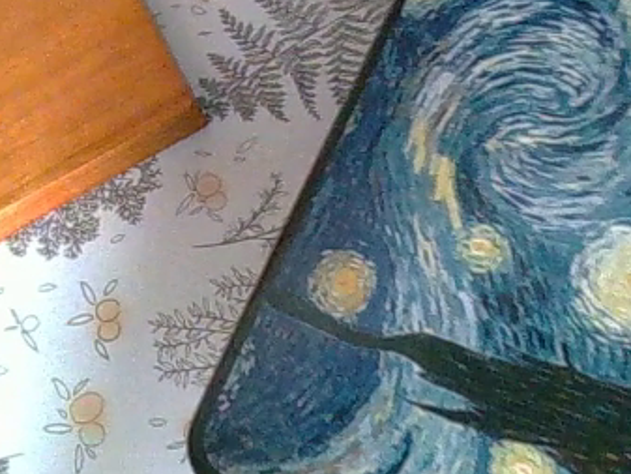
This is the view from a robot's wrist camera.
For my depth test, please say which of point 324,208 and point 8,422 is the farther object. point 8,422
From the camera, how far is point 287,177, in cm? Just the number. 29.2
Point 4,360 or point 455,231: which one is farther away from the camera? point 4,360
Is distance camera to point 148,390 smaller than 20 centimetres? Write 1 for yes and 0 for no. 0
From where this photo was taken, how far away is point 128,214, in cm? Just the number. 30.1
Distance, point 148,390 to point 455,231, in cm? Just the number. 14.8
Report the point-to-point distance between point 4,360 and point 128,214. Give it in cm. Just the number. 7.3
